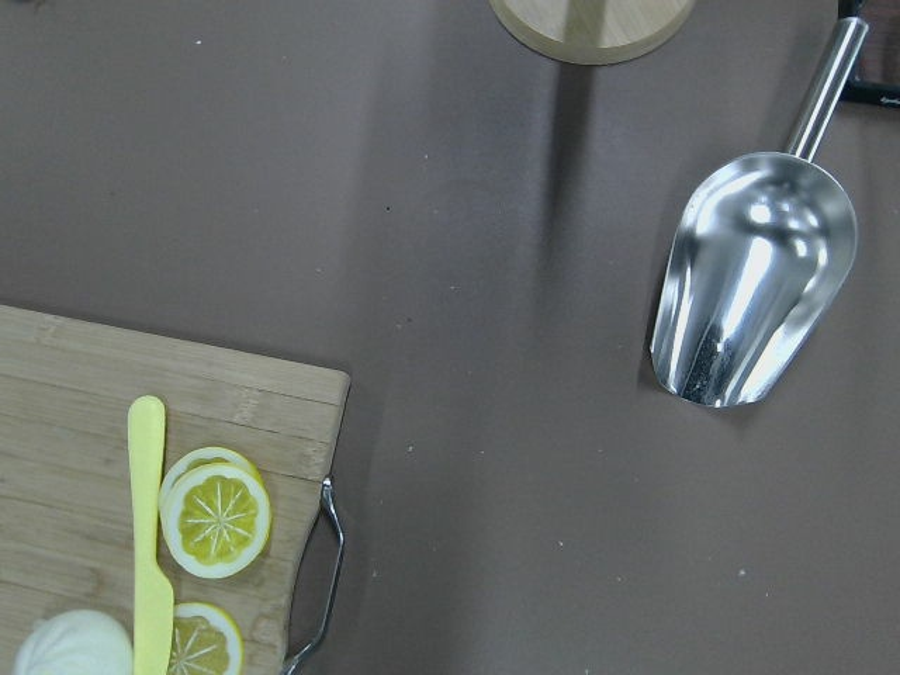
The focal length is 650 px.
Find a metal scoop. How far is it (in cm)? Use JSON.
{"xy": [764, 249], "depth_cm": 38.0}
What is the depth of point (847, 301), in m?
0.400
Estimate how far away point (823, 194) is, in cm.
36.6
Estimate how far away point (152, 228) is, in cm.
42.4
